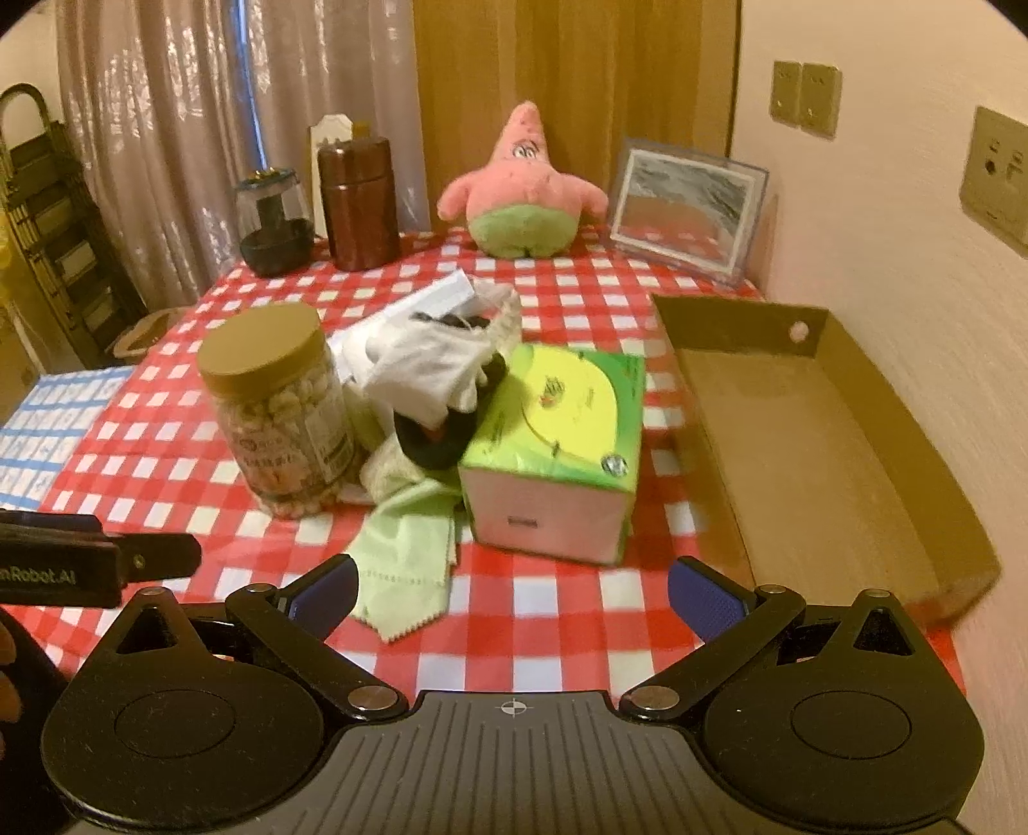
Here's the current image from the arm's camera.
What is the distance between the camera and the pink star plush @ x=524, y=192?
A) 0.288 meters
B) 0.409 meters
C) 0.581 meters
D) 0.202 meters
C
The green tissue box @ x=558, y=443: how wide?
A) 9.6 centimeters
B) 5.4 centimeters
A
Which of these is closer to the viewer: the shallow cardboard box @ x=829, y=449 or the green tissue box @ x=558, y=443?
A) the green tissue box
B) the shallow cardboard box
A
